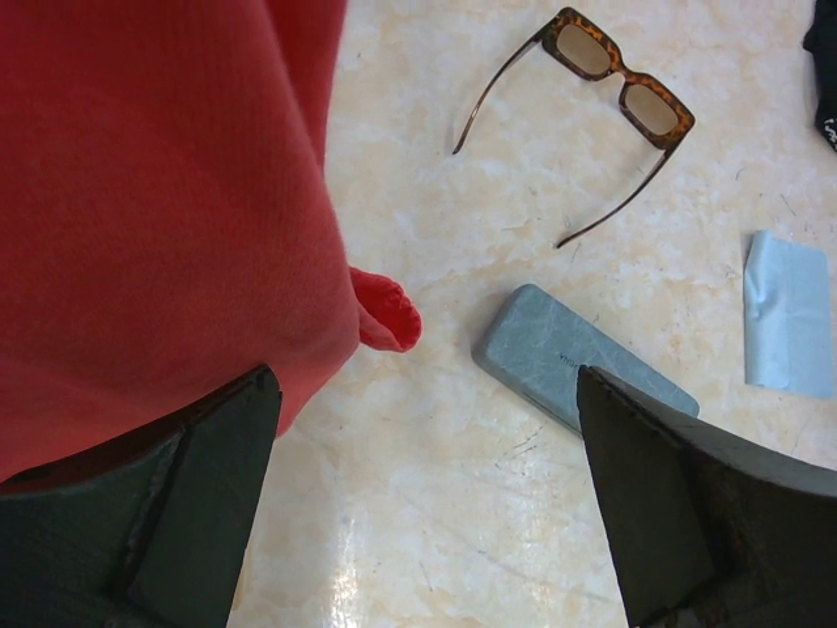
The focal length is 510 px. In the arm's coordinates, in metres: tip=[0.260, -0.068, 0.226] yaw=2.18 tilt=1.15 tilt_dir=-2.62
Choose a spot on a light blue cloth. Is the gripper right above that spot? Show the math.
Light blue cloth: at (786, 275)
Where the gripper would land: (374, 424)
Offset right in the image ~ 0.362 m
Offset up in the image ~ 0.133 m
Image right, in the arm's axes = (cos(yaw), sin(yaw)) = (cos(2.18), sin(2.18)) = (-0.572, 0.820)
Image up, in the arm's axes = (-sin(yaw), cos(yaw)) = (-0.820, -0.572)
Move = offset right * image right + offset up * image up = 0.362 * (-0.572, 0.820) + 0.133 * (-0.820, -0.572) = (-0.316, 0.221) m
New position = tip + move = (0.260, -0.068) + (-0.316, 0.221) = (-0.056, 0.153) m
Length of the move = sqrt((-0.316)**2 + 0.221**2) = 0.386 m
Lined up (within 0.02 m)? 0.386 >= 0.02, so no
